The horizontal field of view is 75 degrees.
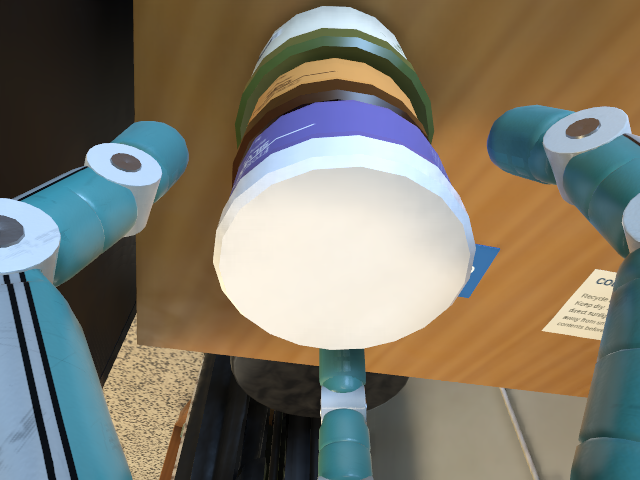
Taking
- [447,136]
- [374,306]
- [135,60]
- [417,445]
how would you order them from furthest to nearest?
[417,445], [447,136], [135,60], [374,306]

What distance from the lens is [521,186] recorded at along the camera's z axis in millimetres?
271

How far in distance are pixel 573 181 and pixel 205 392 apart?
1060 millimetres

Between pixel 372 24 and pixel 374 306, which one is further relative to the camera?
pixel 372 24

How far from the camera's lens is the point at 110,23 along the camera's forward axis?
0.237 meters

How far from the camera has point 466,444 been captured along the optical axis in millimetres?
881

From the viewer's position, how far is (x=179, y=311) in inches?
13.85

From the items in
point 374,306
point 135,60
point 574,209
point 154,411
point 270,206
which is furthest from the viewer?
point 154,411

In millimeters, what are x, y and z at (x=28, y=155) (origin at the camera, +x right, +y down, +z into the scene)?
(-128, -37, 183)

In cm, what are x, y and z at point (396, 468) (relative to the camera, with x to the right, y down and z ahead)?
(18.8, 56.3, 102.6)

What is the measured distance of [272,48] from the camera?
0.586 ft

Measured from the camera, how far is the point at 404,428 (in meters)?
1.061

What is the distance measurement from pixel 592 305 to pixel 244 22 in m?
0.337

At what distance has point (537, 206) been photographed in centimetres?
28.1

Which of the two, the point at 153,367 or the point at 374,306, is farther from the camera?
the point at 153,367

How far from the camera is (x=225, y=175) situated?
0.878 ft

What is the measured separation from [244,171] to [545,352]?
1.224 ft

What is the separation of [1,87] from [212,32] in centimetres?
9.9

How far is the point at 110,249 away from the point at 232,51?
0.586 ft

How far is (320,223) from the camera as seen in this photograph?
0.349 feet

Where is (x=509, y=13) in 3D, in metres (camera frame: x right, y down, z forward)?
(0.094, -0.113, 0.208)

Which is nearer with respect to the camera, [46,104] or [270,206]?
[270,206]

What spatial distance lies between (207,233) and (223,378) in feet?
2.579
